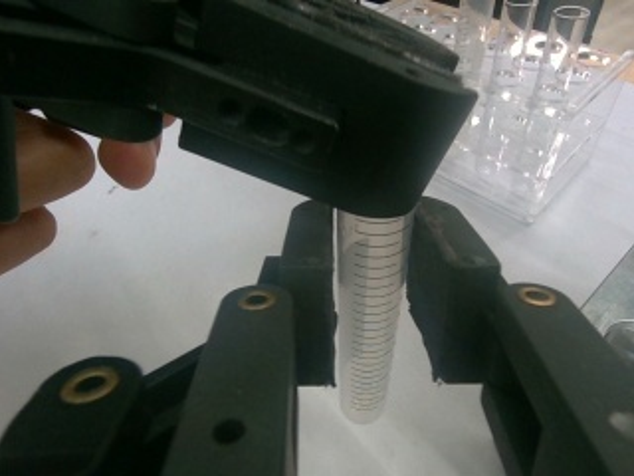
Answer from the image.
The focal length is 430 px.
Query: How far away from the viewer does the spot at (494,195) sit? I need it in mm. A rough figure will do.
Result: 252
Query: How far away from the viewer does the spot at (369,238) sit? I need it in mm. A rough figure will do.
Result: 84
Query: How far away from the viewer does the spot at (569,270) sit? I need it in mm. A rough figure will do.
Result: 216
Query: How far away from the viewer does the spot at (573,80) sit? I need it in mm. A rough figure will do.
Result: 211
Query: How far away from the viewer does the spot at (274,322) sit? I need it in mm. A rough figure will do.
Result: 68
